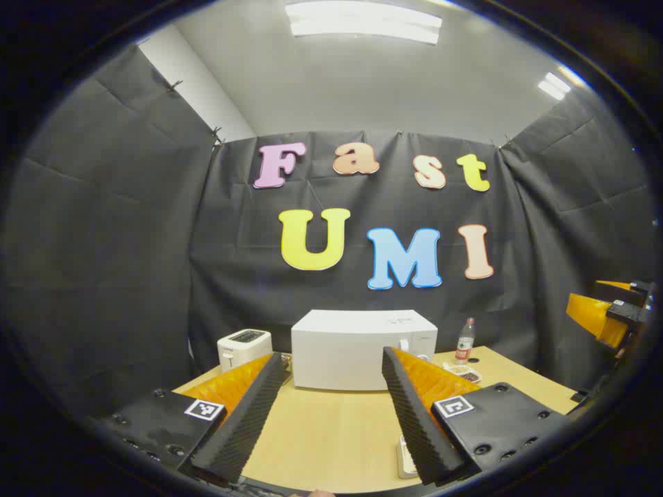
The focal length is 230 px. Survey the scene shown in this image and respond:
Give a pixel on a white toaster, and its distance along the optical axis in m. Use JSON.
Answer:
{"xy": [244, 347], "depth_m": 0.603}

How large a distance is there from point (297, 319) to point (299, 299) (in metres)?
0.11

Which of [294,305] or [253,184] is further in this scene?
[253,184]

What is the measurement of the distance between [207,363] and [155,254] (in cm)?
69.9

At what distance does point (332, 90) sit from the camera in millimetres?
2039

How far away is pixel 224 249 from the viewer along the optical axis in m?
1.02

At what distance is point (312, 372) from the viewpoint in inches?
23.44

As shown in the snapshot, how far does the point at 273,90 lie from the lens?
2.05 metres

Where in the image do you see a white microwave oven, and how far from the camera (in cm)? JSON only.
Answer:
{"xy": [362, 347], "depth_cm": 57.8}

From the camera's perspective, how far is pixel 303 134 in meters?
1.25

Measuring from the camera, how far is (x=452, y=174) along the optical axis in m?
1.08

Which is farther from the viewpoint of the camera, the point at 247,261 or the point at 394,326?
the point at 247,261

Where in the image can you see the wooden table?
(328,432)

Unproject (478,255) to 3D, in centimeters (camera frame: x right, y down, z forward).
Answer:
(77.0, 3.5, 97.0)

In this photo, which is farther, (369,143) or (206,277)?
(369,143)

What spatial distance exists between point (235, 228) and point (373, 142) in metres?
0.96

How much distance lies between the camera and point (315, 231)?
105.7 cm

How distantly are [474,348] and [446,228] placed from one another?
0.70 m

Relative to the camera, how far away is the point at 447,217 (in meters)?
1.03

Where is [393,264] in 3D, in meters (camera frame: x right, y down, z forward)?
(0.287, 0.085, 0.994)
